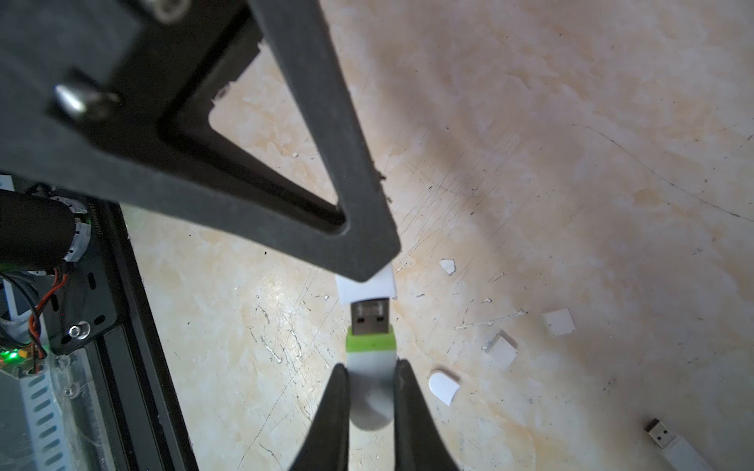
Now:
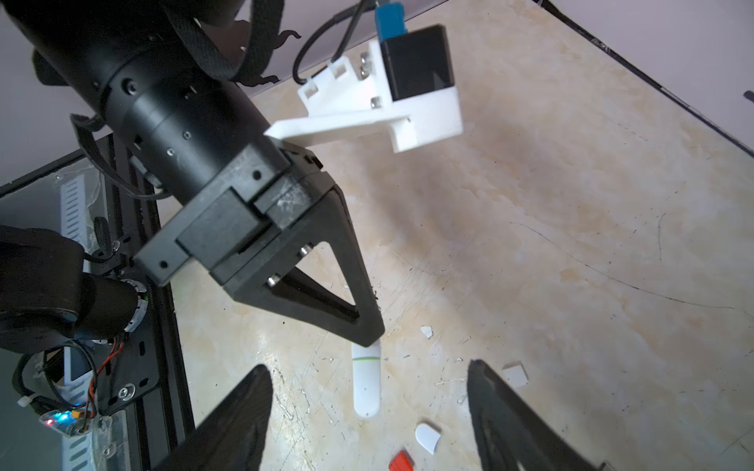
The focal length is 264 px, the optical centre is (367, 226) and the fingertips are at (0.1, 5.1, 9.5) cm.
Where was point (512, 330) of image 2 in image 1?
[560, 266]
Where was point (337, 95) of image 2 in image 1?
out of view
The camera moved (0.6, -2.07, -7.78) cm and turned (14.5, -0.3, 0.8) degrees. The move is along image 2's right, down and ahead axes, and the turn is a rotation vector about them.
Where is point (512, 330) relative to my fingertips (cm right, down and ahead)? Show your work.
Match in image 1: (560, 266)
Lens distortion: small
Without the rotation = (560, 266) rotated by (-14.5, 0.3, -0.8) degrees = (578, 336)
Parallax in x = 578 − 512 = 66 px
Pixels from centre = 578 − 367 = 211 px
Depth = (focal length × move right − pixels from centre × move ahead) / parallax = (264 × 0.6 − 211 × (-7.78)) / 66 = (158.4 − (-1641.58)) / 66 = 1799.98 / 66 = 27.3 cm
Right of the camera ≈ 15.0 cm
Down from the camera ≈ 10.1 cm
Offset = (right, down, depth) − fingertips = (15.0, 10.1, 27.3) − (0.1, 5.1, 9.5) = (14.9, 5.0, 17.8) cm
Would closing now pinch that exact spot? no
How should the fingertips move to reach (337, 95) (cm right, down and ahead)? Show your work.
Match in image 1: out of view, so can't triangulate
Depth by eye ≈ 12.5 cm
Right of the camera ≈ -1.4 cm
Down from the camera ≈ -5.8 cm
Offset = (right, down, depth) − fingertips = (-1.4, -5.8, 12.5) − (0.1, 5.1, 9.5) = (-1.5, -10.9, 3.0) cm
Would closing now pinch that exact spot? no
